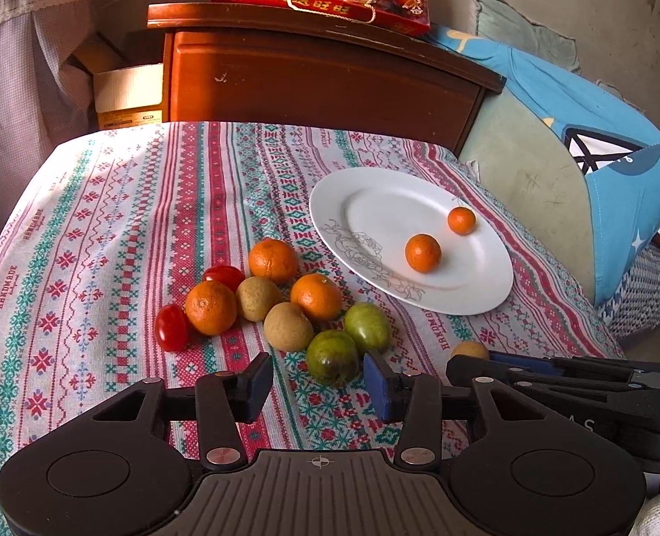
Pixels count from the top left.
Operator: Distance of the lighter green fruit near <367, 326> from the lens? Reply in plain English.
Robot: Judging by eye, the lighter green fruit near <367, 326> is 18.8 centimetres from the camera.
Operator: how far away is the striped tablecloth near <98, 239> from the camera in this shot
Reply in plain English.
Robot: The distance from the camera to the striped tablecloth near <98, 239> is 20.8 centimetres.
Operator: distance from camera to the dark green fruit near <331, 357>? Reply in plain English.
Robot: The distance between the lens and the dark green fruit near <331, 357> is 16.5 centimetres.
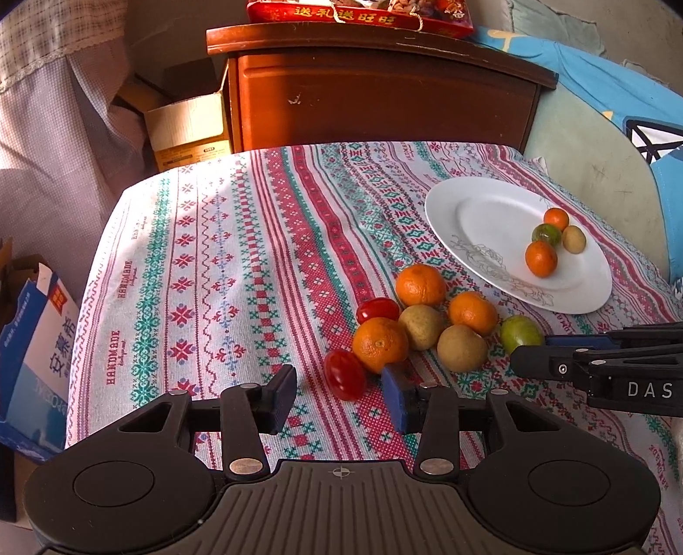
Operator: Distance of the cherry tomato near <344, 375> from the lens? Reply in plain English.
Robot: Judging by eye, the cherry tomato near <344, 375> is 15.8 centimetres from the camera.
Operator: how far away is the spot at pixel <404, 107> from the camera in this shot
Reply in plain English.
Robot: The distance from the camera to the spot at pixel <404, 107> is 36.6 centimetres.
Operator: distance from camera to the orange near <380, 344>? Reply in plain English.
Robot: The distance between the lens and the orange near <380, 344> is 16.4 centimetres.
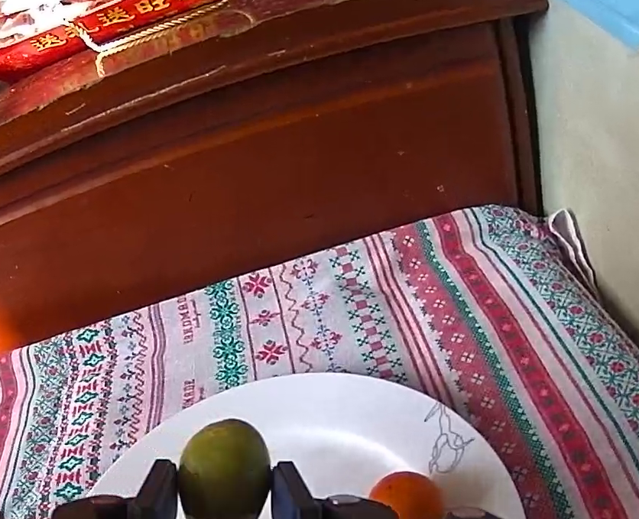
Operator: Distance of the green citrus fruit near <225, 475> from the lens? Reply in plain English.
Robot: Judging by eye, the green citrus fruit near <225, 475> is 12.8 centimetres from the camera.
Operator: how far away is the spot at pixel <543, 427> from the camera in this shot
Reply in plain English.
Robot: The distance from the camera to the spot at pixel <543, 427> is 22.8 centimetres.
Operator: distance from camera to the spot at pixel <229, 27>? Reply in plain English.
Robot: The distance between the lens and the spot at pixel <229, 27> is 29.0 centimetres.
